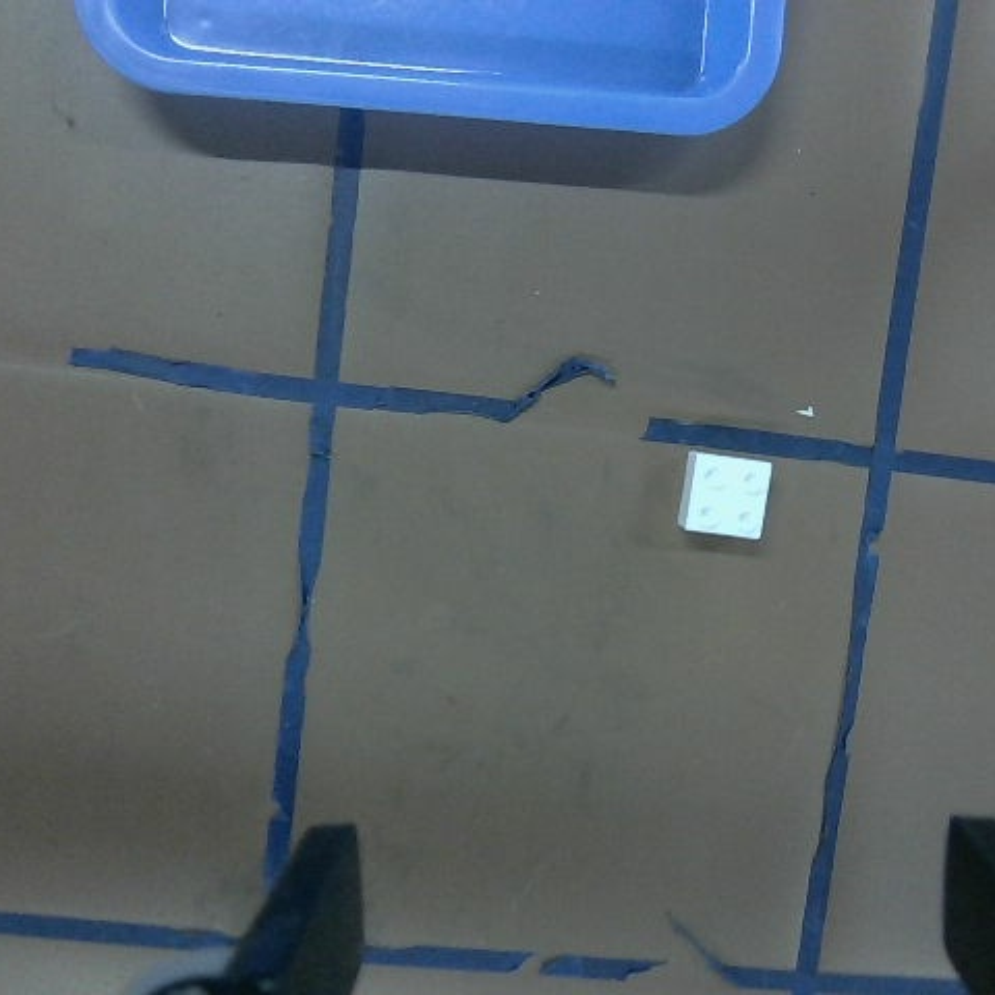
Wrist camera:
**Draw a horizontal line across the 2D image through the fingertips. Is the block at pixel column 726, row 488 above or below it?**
above

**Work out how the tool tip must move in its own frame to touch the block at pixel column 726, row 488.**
right: 1.9 in; up: 1.4 in; forward: 9.4 in

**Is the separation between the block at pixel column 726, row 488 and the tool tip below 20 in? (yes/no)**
yes

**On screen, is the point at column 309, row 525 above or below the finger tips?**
above

